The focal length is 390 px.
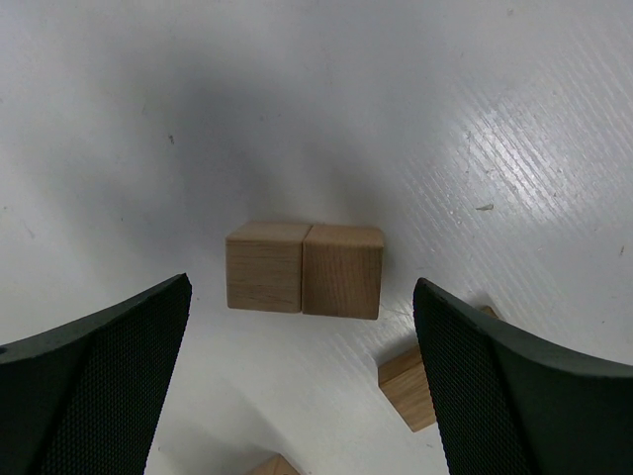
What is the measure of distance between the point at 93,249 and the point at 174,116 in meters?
0.078

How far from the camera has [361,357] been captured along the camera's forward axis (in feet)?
0.601

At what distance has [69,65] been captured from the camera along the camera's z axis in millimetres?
164

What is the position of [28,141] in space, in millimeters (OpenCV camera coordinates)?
(-131, -45, 175)

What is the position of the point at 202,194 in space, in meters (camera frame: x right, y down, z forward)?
(-0.050, -0.020, 0.172)

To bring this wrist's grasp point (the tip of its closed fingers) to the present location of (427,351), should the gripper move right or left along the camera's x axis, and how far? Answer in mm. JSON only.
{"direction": "right", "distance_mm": 44}

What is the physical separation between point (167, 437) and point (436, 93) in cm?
21.9

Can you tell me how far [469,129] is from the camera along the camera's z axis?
15.1cm

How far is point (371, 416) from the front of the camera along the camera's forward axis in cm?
19.1

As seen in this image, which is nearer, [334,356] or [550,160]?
[550,160]

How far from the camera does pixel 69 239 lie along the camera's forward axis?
18.6 cm

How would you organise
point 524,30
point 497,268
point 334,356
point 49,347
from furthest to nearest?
1. point 334,356
2. point 497,268
3. point 524,30
4. point 49,347

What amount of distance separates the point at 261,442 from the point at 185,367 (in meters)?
0.057

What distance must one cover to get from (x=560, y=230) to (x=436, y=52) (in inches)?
3.42

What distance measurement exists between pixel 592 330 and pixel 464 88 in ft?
0.385

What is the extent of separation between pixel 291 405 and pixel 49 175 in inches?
6.30

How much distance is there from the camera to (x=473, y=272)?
0.544ft

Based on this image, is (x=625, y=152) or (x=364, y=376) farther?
(x=364, y=376)

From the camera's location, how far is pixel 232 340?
0.190m

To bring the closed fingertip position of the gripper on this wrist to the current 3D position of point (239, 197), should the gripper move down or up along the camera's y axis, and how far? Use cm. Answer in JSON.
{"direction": "up", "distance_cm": 3.6}

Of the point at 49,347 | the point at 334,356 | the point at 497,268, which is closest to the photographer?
the point at 49,347

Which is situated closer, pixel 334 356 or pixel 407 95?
pixel 407 95

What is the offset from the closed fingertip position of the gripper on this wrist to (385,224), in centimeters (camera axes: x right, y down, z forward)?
(3.6, -2.4, 1.6)

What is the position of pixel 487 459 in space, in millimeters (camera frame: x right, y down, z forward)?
(38, 49, 85)

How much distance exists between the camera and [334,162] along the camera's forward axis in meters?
0.161

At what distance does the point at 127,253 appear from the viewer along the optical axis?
0.605 ft

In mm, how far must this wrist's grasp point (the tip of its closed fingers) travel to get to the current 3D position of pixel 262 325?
47
